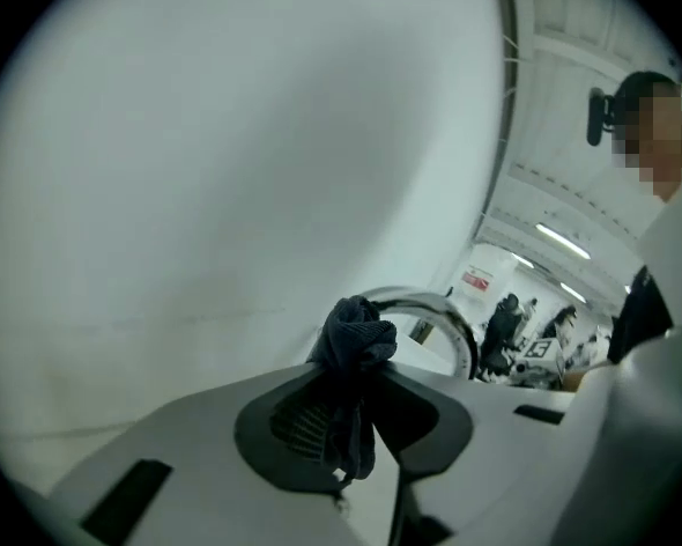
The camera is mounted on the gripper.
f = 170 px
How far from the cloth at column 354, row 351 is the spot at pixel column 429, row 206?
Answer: My estimate is 454 millimetres.
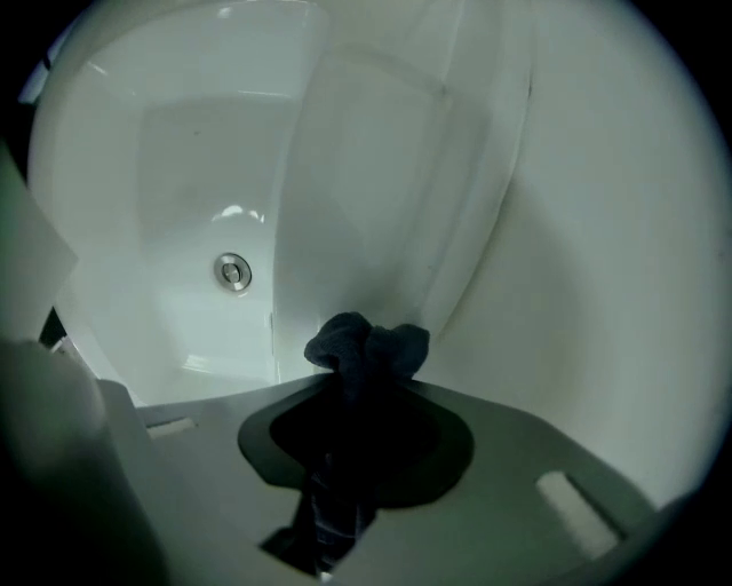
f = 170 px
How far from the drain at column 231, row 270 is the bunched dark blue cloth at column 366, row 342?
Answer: My estimate is 238 millimetres.
